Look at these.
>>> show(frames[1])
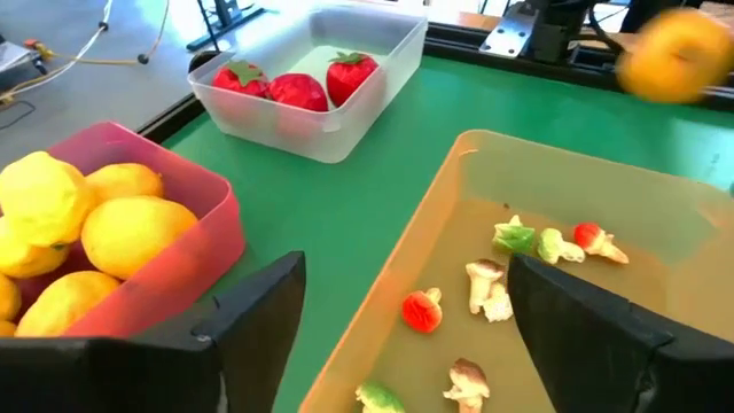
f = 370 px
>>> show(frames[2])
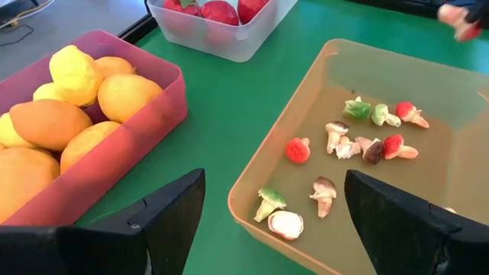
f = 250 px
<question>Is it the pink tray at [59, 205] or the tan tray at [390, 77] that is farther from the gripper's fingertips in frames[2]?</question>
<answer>The tan tray</answer>
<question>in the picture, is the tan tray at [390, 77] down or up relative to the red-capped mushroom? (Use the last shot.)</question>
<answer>Up</answer>
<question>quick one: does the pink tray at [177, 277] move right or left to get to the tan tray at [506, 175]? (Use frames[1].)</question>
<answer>Right</answer>
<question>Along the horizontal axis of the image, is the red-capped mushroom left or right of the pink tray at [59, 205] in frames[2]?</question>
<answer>Right</answer>
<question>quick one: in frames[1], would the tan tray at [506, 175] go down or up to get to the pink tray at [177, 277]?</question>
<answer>Down</answer>
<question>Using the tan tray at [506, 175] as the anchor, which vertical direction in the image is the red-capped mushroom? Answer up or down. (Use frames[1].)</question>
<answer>Down</answer>
